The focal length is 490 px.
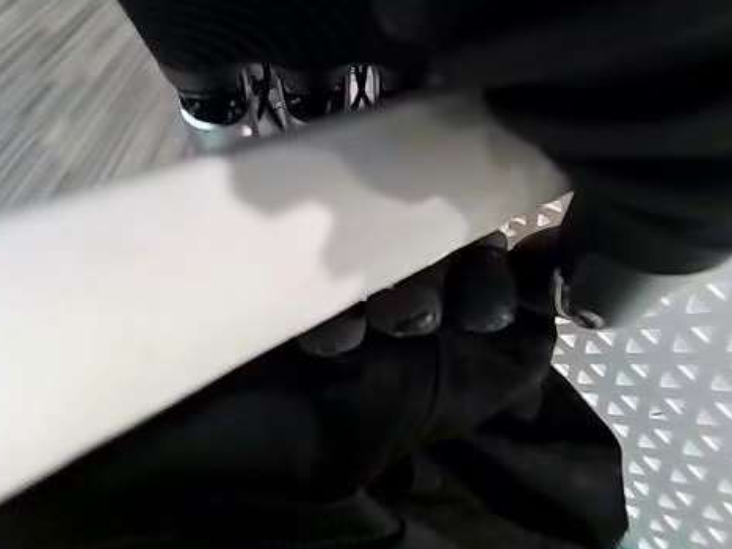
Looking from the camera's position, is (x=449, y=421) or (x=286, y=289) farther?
(x=449, y=421)

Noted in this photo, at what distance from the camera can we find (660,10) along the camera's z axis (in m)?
0.047

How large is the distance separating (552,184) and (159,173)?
88 mm

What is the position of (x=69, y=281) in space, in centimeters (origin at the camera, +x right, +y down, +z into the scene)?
(-4.8, 0.1, 8.0)

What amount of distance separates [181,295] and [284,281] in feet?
0.063

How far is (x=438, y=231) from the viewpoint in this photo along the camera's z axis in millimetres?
109

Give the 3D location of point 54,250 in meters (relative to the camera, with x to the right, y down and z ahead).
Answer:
(-0.050, -0.004, 0.080)

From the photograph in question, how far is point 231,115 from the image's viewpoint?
13.9cm

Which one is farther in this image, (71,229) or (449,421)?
(449,421)

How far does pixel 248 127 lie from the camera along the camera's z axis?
14.9cm

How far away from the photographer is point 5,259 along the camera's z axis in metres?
0.078

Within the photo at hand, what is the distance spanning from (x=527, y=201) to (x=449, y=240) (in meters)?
0.031

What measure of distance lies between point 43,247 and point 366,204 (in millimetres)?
56

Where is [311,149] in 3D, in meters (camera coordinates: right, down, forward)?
(-0.010, -0.024, 0.092)

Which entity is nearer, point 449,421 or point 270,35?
point 270,35

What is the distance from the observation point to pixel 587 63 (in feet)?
0.177

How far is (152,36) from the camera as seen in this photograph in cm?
9.7

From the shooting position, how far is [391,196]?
9.9cm

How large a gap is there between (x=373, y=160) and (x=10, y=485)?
9.2 centimetres

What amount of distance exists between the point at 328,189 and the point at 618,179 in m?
0.050

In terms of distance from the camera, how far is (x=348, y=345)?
0.442 ft
